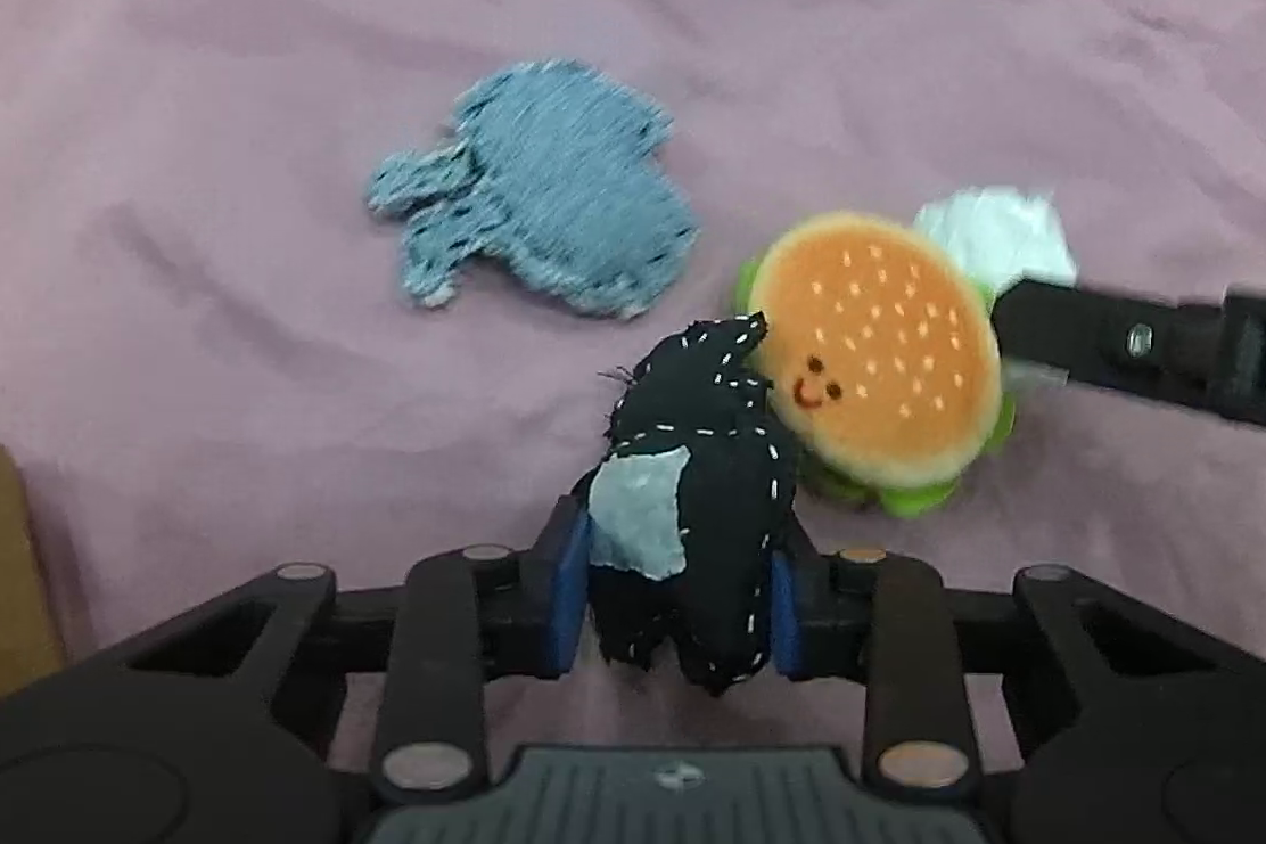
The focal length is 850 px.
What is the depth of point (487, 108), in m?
0.175
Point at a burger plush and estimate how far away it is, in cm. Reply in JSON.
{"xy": [878, 354], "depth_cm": 15.5}
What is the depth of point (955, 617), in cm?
9.4
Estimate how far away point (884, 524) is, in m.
0.175
